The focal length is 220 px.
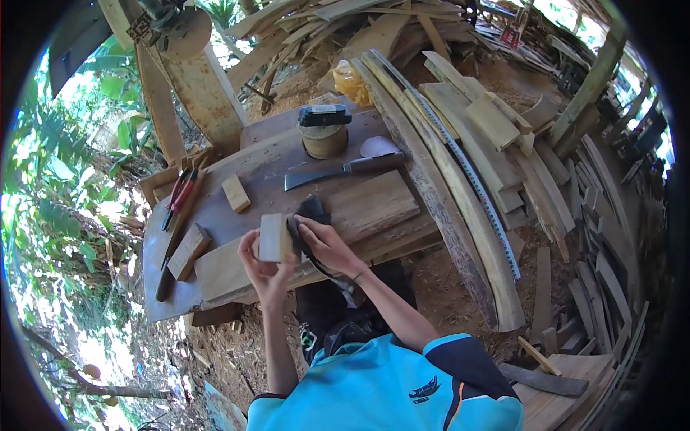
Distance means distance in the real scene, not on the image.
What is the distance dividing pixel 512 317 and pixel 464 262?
0.153 metres

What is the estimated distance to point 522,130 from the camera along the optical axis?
36.8cm

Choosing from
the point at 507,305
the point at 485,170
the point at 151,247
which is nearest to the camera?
the point at 507,305

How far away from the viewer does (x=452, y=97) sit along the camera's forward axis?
44.1 centimetres

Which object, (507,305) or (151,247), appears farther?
(151,247)

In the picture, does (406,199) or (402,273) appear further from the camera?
(402,273)

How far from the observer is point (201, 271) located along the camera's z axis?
414 millimetres

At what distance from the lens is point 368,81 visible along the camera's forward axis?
56.0 cm

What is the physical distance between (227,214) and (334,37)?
215.5 centimetres

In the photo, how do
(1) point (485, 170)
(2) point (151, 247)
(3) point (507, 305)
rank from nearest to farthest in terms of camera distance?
1. (3) point (507, 305)
2. (1) point (485, 170)
3. (2) point (151, 247)

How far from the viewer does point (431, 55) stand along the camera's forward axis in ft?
1.852

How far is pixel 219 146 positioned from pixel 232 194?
43.0 centimetres

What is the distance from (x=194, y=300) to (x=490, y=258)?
0.628m

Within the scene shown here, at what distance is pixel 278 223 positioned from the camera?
30.8cm

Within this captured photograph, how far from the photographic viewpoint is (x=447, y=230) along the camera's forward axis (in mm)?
394

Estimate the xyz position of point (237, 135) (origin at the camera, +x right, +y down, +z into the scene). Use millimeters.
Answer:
(-398, -321, 727)

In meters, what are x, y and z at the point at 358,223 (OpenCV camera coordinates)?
(0.030, 0.007, 0.417)

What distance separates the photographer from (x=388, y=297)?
0.333 m

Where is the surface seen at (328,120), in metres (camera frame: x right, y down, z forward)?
(-0.029, -0.204, 0.421)

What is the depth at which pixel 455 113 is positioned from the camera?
0.432 metres

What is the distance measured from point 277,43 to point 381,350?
218.1 cm

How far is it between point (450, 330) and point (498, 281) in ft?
2.853

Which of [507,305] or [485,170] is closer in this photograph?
[507,305]
